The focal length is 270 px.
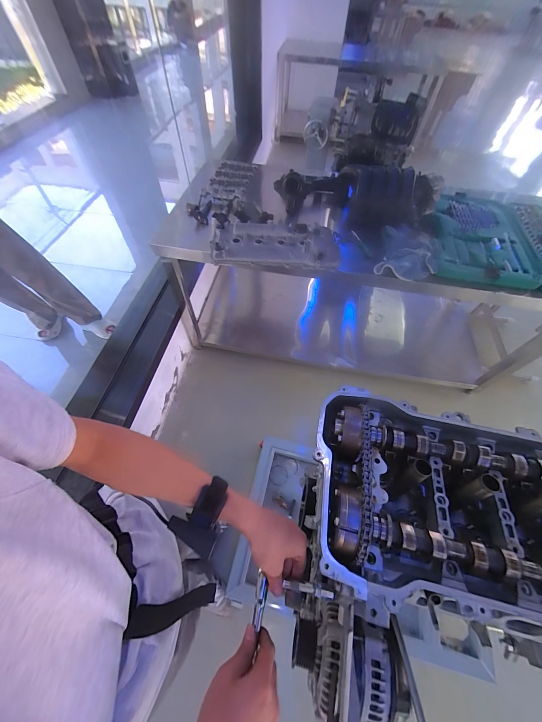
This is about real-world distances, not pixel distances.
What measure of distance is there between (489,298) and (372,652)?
1.141 m

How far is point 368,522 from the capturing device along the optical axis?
32.3cm

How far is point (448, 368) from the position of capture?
1.573m

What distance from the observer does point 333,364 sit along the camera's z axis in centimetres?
154.2

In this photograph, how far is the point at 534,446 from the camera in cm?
42.1

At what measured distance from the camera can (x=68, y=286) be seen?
152.8cm

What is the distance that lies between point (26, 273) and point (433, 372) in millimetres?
2307

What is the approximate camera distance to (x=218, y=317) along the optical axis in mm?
1654

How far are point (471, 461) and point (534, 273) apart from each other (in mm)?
901

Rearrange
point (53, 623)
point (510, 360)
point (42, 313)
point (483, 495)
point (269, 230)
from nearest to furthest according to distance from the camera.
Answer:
point (53, 623) → point (483, 495) → point (269, 230) → point (510, 360) → point (42, 313)

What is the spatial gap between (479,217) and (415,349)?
31.23 inches

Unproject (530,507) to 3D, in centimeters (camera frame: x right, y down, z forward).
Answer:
(36.6, 20.7, 37.5)

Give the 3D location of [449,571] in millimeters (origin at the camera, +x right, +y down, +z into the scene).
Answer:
(227, 268, 338)

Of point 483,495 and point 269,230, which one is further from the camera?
point 269,230

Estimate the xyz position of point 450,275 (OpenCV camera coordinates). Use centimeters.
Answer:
(63.8, -30.3, 94.4)

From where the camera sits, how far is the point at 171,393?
1430 mm

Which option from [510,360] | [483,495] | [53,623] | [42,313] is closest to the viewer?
[53,623]

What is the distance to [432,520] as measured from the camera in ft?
1.235

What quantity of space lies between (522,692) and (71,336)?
3.252m

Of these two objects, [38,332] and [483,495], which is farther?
[38,332]

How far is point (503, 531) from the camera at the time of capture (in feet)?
1.186

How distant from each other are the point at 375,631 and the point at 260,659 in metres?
0.180
